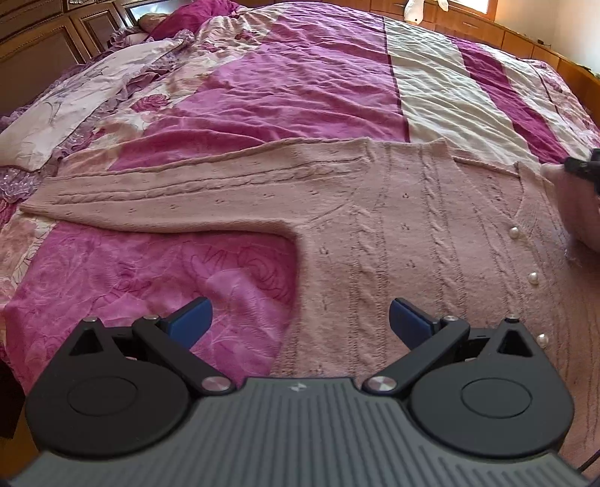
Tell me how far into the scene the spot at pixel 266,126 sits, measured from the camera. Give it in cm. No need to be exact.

Looks like 37 cm.

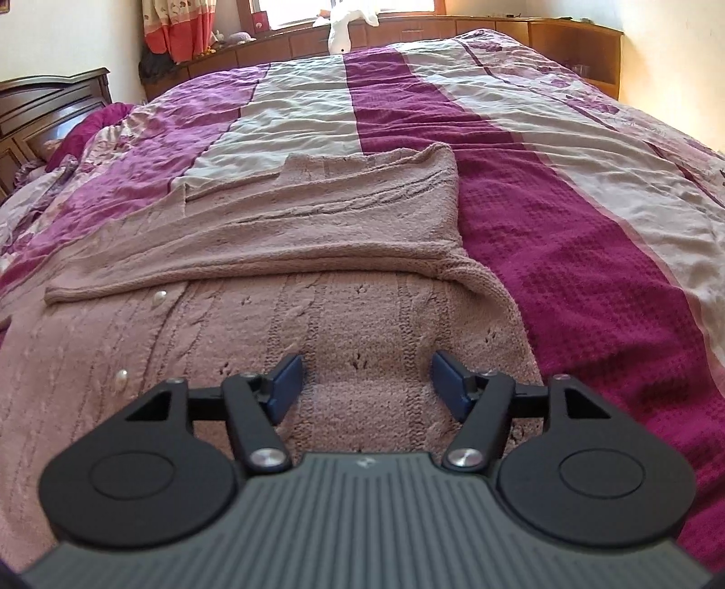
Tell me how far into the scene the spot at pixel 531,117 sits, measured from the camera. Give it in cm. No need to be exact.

Looks like 41 cm.

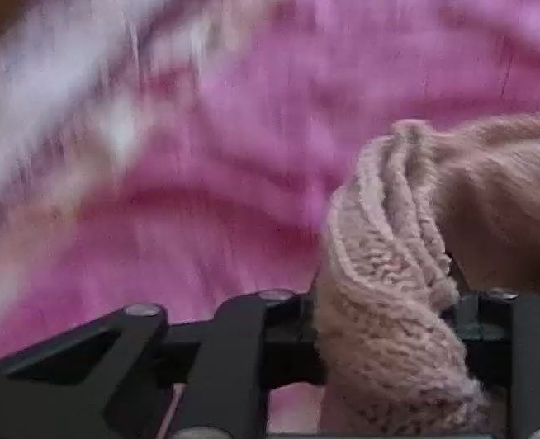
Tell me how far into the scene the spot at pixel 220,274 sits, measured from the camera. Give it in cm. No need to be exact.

Looks like 37 cm.

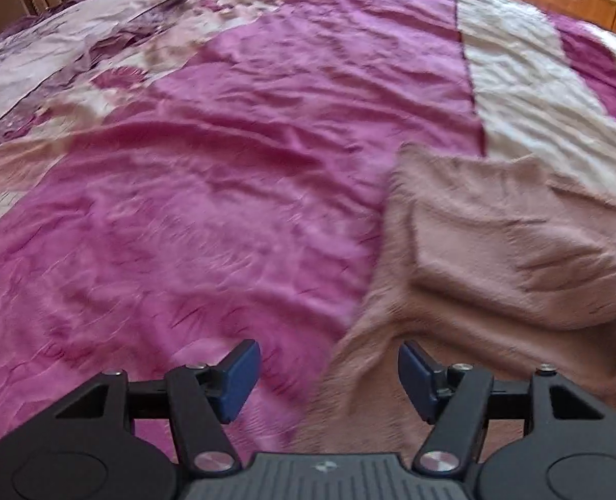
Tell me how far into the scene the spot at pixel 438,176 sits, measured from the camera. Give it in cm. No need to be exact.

Looks like 30 cm.

